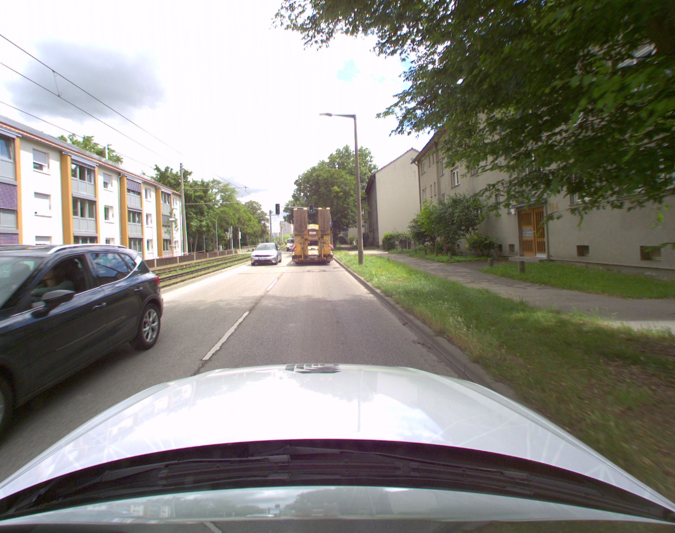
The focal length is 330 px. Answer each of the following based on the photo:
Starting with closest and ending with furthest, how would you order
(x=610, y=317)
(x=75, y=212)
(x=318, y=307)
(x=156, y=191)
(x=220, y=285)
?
(x=610, y=317)
(x=318, y=307)
(x=220, y=285)
(x=75, y=212)
(x=156, y=191)

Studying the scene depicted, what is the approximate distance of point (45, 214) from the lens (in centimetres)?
1909

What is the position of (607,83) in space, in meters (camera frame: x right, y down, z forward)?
(1.64, -1.11, 2.09)

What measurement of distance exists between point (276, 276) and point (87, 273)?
10.6 metres

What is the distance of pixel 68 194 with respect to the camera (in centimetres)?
2022

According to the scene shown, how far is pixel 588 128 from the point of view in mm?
3436

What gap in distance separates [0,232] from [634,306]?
2450cm

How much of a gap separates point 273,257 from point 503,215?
13168mm

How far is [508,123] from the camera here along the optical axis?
3.71 m

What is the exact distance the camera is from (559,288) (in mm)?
8584

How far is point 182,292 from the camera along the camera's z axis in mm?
9864

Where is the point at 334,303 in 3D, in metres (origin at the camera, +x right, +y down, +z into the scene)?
(-0.10, 0.86, 8.04)

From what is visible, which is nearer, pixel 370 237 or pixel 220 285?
pixel 220 285

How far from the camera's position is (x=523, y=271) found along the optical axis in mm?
10913

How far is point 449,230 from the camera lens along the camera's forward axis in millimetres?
18214

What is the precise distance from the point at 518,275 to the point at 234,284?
921 centimetres

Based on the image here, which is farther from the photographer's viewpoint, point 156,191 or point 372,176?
point 372,176

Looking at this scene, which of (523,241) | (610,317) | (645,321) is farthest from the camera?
(523,241)

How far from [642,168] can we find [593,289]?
5924 millimetres

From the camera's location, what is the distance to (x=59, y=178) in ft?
65.6

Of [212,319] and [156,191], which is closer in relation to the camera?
[212,319]

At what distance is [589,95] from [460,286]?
6.60m

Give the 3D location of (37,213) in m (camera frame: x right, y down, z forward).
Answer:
(-18.45, -3.20, 18.54)
